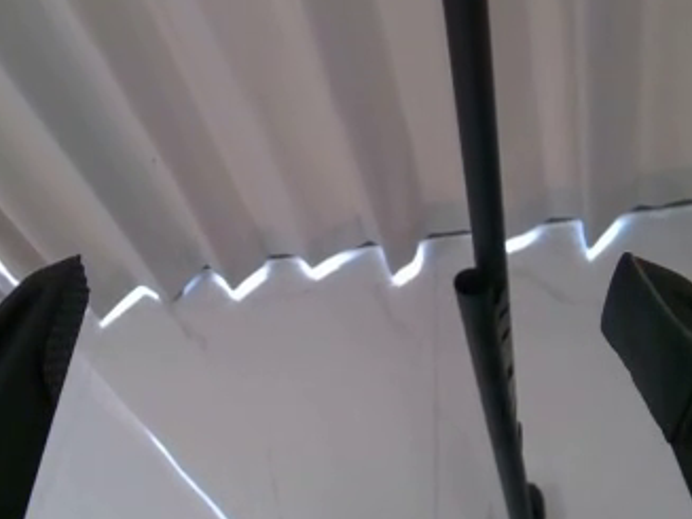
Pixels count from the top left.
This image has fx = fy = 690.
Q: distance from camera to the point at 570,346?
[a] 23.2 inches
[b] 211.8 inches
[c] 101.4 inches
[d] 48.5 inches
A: d
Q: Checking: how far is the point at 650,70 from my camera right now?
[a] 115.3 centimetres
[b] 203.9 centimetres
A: a
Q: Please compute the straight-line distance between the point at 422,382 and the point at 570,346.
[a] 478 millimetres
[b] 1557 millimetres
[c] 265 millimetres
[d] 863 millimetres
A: c
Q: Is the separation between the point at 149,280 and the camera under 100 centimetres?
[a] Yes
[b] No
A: b
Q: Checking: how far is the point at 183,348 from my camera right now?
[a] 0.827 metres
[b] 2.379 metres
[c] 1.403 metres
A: c
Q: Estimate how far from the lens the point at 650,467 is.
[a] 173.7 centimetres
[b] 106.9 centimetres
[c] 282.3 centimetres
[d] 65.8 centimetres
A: b
